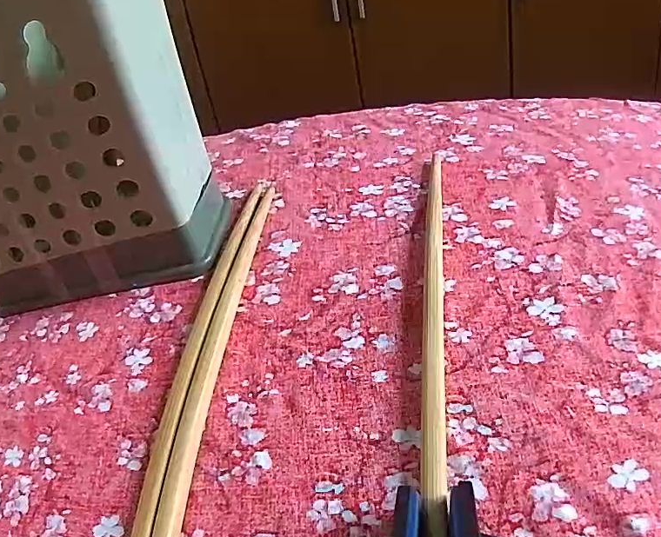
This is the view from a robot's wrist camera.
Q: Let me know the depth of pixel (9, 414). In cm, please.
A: 18
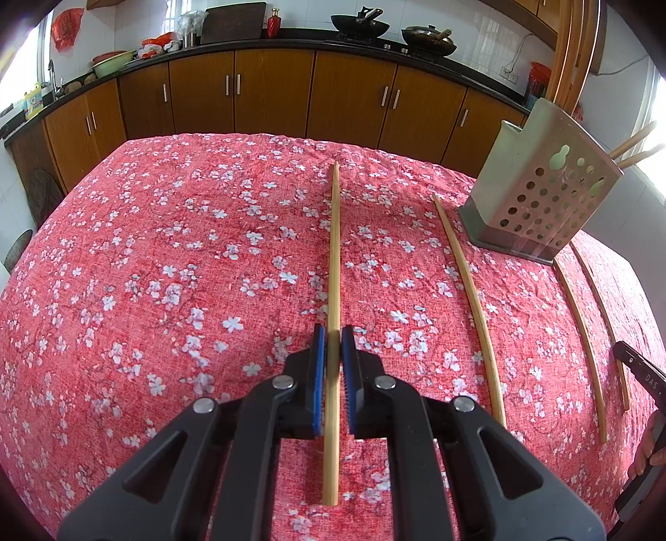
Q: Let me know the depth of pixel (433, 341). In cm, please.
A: 14
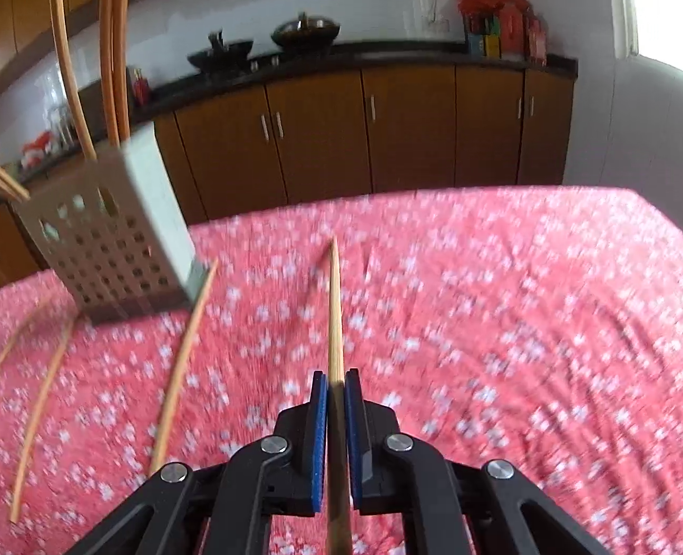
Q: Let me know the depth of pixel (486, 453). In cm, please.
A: 14
